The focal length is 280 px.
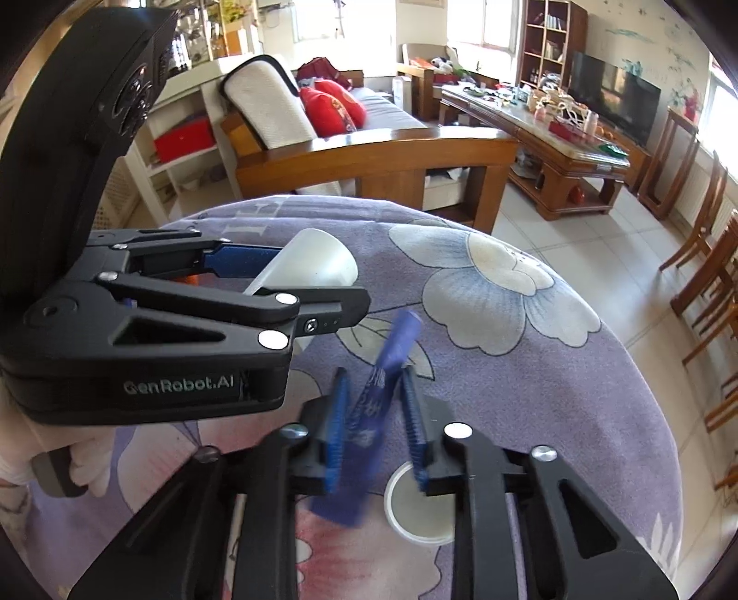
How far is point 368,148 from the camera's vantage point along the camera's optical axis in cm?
66.4

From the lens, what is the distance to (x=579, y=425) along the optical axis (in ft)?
0.32

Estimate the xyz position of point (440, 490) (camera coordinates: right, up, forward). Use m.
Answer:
(0.019, -0.048, 0.063)

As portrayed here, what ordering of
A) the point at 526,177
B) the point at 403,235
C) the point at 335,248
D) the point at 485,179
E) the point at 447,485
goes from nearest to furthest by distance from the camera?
the point at 447,485 → the point at 335,248 → the point at 403,235 → the point at 485,179 → the point at 526,177

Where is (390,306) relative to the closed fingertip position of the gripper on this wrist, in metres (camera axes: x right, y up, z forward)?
(0.010, 0.038, 0.016)

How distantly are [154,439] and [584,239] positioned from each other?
178.2 centimetres

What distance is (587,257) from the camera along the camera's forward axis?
114.4 cm

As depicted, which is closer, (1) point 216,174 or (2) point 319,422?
(2) point 319,422

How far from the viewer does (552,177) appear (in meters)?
1.15

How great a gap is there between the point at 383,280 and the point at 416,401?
7.8cm

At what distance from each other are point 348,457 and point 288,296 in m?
0.07

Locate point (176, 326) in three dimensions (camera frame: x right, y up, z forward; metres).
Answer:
(-0.049, -0.004, 0.060)

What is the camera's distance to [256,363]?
6.1cm

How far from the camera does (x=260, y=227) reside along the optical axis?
186mm

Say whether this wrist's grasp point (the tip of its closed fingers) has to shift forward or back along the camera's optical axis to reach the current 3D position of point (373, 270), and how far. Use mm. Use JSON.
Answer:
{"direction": "forward", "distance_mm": 29}

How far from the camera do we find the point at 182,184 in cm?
98.4

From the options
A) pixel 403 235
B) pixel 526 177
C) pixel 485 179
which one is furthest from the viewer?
pixel 526 177

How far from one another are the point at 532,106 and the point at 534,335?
2110mm

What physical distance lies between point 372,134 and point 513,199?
111.6 centimetres

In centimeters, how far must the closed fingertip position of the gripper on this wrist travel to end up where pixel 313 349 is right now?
3.4

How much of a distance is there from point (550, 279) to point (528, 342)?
5.0 centimetres

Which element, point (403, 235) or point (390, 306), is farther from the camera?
point (403, 235)

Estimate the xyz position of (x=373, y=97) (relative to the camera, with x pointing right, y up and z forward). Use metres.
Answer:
(0.027, 1.533, 1.651)

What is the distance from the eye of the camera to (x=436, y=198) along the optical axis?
92.7 centimetres

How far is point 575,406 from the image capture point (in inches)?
4.07

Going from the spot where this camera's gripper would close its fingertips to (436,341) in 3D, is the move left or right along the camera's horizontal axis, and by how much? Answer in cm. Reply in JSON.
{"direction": "right", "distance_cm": 3.0}

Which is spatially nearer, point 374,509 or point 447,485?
point 447,485
